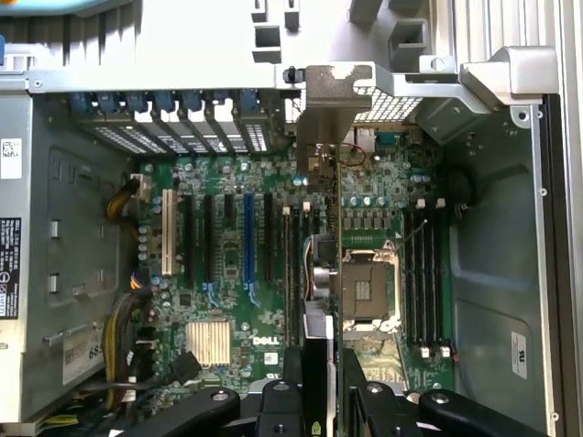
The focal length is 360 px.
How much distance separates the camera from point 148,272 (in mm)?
369

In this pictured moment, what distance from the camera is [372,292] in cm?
36.9

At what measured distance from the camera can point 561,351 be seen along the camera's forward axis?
0.219 m

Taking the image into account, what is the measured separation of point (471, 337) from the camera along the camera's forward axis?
33.0 centimetres

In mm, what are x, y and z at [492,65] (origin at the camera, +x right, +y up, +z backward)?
(132, 101, -236)

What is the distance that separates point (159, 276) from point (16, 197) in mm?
163

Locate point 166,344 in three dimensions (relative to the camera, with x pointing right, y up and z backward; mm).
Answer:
(-128, -130, -366)

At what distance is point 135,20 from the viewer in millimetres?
413

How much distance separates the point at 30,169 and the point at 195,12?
280mm

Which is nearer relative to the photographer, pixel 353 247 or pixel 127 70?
pixel 127 70

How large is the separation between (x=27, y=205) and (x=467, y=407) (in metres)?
0.262

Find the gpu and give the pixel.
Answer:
(321, 272)

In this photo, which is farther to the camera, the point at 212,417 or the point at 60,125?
the point at 60,125

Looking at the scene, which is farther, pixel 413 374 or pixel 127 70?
pixel 413 374

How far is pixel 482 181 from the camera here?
0.306 meters

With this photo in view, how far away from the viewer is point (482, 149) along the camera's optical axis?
0.304 m

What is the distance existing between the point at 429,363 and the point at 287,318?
153 mm

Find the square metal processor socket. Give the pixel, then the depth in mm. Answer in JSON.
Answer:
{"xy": [366, 286], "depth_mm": 371}

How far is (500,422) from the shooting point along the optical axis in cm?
8.2
